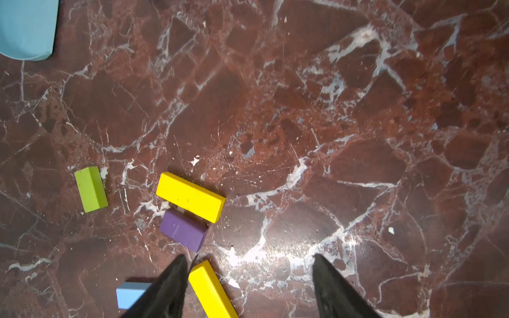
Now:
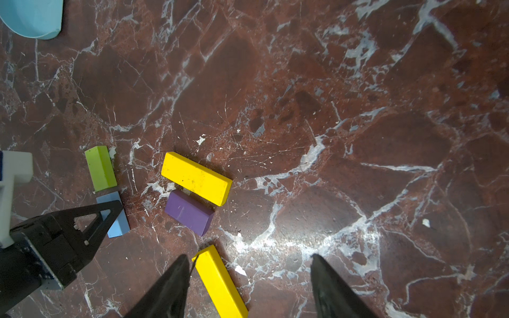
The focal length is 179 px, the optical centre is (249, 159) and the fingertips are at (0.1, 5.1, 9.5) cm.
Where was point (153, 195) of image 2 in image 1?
[146, 214]
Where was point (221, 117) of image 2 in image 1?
[214, 140]
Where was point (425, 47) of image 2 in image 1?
[382, 87]
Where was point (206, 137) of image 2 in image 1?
[200, 158]
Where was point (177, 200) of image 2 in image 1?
[171, 219]
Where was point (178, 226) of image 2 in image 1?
[172, 244]
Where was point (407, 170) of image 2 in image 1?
[374, 186]
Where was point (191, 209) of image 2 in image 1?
[185, 227]
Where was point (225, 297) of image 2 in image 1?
[219, 308]
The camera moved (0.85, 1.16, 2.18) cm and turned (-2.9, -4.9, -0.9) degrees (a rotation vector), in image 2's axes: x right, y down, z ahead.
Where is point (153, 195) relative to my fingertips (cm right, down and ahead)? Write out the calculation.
Same point in image 1: (146, 214)
Lens distortion: small
Without the rotation = (146, 214) rotated by (2.9, 4.9, 0.9) degrees = (166, 201)
Shift in x = 166 - 153 = 13 px
Pixels from centre = 166 - 249 = -83 px
Depth = (focal length * move right - pixels from centre * move ahead) / shift = (179 * 0.85 - (-83) * 2.18) / 13 = (152.15 - (-180.94)) / 13 = 333.09 / 13 = 25.6 cm
Right of the camera: about -13.7 cm
Down from the camera: about 4.8 cm
Offset = (right, down, depth) - fingertips = (-13.7, 4.8, 25.6) - (0.1, 5.1, 9.5) = (-13.8, -0.3, 16.1) cm
Would closing now pinch that exact spot? no
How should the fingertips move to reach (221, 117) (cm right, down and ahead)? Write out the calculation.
Same point in image 1: (214, 140)
Lens distortion: small, but non-square pixels can throw off triangulation
Depth by eye: about 21.6 cm
Right of the camera: about -3.3 cm
Down from the camera: about -4.7 cm
Offset = (right, down, depth) - fingertips = (-3.3, -4.7, 21.6) - (0.1, 5.1, 9.5) = (-3.4, -9.8, 12.1) cm
Would closing now pinch that exact spot? no
